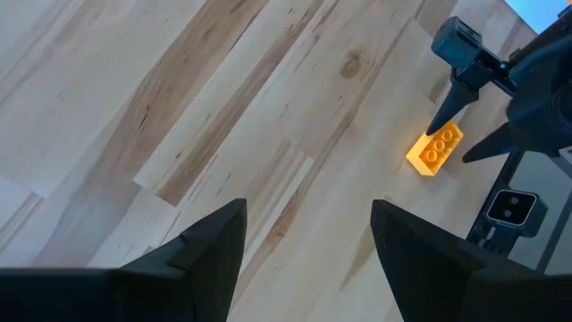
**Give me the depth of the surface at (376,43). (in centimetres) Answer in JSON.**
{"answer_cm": 32.2}

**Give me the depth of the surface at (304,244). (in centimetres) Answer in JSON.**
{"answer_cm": 30.0}

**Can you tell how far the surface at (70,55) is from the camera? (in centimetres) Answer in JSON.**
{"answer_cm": 23.7}

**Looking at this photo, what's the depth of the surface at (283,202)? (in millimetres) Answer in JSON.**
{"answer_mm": 293}

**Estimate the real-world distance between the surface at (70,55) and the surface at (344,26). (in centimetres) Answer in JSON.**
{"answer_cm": 25.9}

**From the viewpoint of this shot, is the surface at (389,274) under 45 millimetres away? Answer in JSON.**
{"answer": false}

